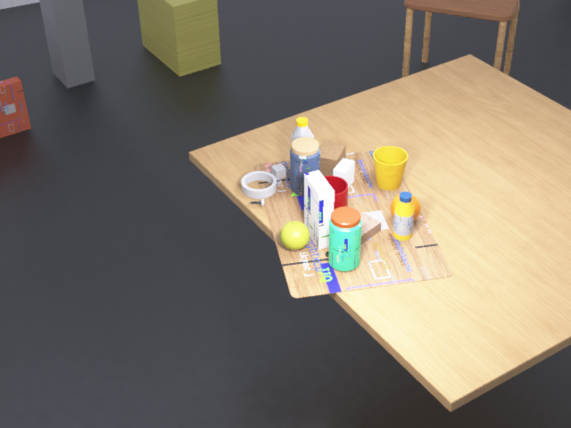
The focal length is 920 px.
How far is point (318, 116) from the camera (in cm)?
274.7
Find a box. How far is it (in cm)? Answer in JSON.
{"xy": [318, 208], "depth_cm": 217.2}
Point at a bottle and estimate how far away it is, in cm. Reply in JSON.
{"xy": [403, 217], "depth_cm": 222.2}
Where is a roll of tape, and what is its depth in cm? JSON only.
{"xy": [259, 192], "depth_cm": 240.2}
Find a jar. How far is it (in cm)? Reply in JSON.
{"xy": [344, 239], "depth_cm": 211.0}
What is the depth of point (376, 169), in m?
2.416
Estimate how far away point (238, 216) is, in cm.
336.4
